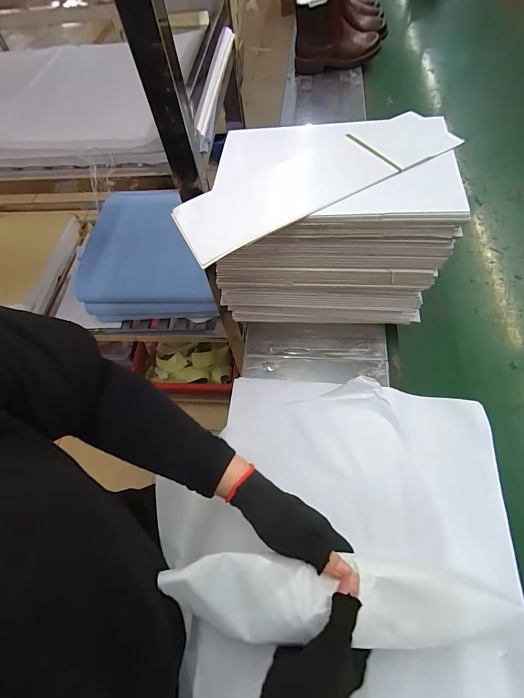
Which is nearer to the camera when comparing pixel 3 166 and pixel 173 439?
pixel 173 439

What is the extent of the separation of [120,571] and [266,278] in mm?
370

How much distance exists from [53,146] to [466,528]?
785 millimetres

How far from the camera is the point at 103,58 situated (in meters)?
0.647

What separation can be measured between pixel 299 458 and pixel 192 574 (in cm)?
21.1

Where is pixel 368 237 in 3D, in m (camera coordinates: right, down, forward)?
(0.128, -0.134, 0.408)

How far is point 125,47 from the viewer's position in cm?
60.8

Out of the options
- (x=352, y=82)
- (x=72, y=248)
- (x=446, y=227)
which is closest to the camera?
(x=446, y=227)

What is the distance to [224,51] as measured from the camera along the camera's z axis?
60.2 cm

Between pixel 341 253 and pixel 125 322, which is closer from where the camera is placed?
pixel 341 253

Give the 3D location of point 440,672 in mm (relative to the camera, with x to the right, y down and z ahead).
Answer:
(194, 352, 384)

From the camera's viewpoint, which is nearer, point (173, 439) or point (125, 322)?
point (173, 439)

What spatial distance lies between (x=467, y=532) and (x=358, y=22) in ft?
4.395

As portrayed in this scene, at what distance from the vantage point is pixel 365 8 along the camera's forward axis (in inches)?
41.93

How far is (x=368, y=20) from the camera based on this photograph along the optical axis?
103.4 cm

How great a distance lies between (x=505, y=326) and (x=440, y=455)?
27.5 centimetres

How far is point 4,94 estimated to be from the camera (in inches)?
29.74

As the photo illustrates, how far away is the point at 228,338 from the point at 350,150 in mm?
524

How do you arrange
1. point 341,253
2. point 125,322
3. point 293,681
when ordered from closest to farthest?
point 293,681
point 341,253
point 125,322

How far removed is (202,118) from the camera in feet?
1.563

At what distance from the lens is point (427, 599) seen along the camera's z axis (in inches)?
13.37

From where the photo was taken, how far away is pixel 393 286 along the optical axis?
0.473 m

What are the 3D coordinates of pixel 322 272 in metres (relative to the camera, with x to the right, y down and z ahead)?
(0.084, -0.105, 0.468)
